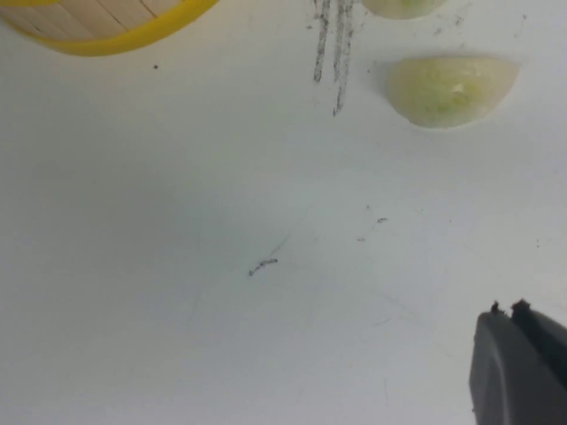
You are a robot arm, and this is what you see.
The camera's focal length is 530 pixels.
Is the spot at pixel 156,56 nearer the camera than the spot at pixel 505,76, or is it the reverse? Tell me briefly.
Pretty sure it's the spot at pixel 505,76.

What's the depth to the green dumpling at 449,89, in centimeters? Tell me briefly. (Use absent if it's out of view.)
Depth: 22.8 cm.

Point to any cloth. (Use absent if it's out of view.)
absent

